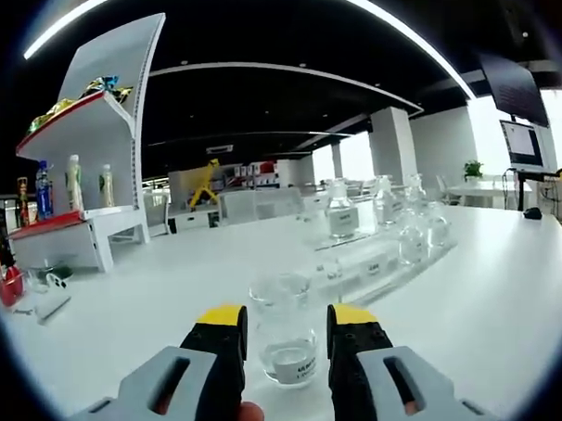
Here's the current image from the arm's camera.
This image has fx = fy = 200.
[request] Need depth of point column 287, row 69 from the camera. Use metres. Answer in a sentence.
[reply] The estimated depth of point column 287, row 69 from the camera is 2.383 metres.
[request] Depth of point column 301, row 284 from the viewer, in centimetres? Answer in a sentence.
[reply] The estimated depth of point column 301, row 284 from the camera is 11.3 centimetres.
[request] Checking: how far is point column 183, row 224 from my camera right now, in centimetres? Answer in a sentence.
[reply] Along the camera's viewing axis, point column 183, row 224 is 204.9 centimetres out.
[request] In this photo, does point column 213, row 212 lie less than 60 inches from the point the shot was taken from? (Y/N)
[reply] N
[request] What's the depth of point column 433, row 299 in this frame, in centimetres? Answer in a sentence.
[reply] Measured from the camera, point column 433, row 299 is 17.2 centimetres away.
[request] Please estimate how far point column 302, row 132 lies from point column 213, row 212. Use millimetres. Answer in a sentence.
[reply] The Euclidean distance from point column 302, row 132 to point column 213, row 212 measures 3641 millimetres.
